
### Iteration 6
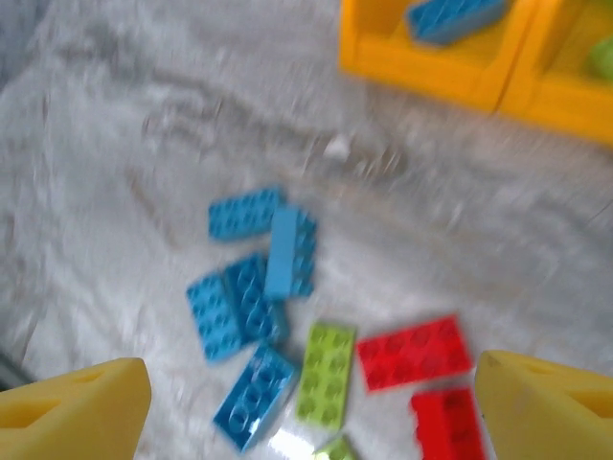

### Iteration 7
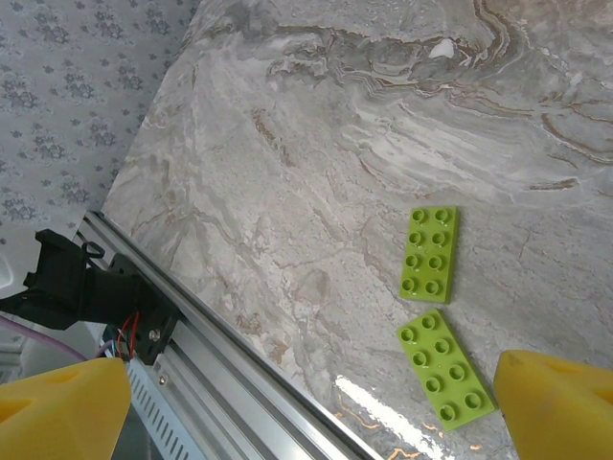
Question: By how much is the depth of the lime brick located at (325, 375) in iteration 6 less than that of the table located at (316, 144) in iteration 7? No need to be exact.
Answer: 113mm.

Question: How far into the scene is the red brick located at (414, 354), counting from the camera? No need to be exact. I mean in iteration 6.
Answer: 222mm.

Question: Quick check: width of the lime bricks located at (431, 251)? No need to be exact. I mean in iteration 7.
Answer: 32mm.

